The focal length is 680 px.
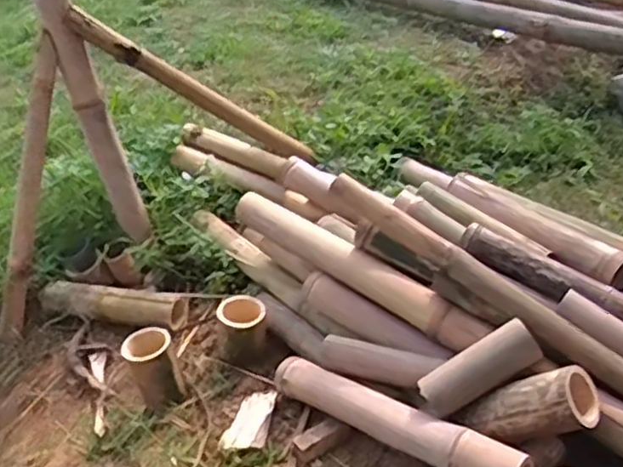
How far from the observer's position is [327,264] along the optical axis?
1.166 metres

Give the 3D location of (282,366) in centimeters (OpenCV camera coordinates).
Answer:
(-4.7, 22.0, 113.4)

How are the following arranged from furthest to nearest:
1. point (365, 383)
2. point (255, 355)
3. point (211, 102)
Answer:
1. point (211, 102)
2. point (255, 355)
3. point (365, 383)

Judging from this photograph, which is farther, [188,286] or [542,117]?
[542,117]

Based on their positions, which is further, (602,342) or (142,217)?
(142,217)

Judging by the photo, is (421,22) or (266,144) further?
(421,22)

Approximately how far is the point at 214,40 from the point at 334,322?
1264mm

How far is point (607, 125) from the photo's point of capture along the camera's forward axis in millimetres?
1568

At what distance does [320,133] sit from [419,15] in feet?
2.469

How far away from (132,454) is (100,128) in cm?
58.2

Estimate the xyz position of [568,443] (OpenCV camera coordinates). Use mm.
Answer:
(349, 287, 899)

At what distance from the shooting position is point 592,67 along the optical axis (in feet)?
5.591

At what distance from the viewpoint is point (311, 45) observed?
6.644ft

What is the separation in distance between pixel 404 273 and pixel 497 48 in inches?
39.51

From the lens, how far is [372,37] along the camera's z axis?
6.854 ft

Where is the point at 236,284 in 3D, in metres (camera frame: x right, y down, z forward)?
(-0.146, 0.100, 1.346)

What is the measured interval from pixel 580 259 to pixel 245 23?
1529mm

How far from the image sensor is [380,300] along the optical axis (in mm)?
1110

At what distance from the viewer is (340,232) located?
1.262m

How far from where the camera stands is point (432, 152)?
155.5 centimetres

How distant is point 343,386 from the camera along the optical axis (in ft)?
3.431

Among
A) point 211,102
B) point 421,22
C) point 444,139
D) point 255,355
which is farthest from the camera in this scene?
point 421,22

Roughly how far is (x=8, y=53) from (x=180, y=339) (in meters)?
1.398
